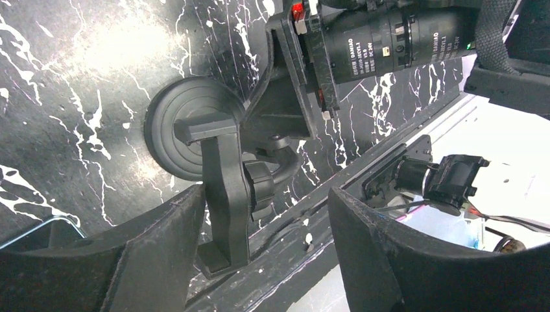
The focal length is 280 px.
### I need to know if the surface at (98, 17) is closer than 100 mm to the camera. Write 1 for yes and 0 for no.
0

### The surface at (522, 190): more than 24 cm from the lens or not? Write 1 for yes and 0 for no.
1

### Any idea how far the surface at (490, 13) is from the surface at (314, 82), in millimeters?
The actual distance between the surface at (490, 13) and the surface at (314, 82) is close to 114 mm.

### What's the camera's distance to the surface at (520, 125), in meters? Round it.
In this image, the depth of the surface at (520, 125) is roughly 0.59 m.

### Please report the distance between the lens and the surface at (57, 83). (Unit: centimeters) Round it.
The surface at (57, 83) appears at a camera distance of 24 cm.

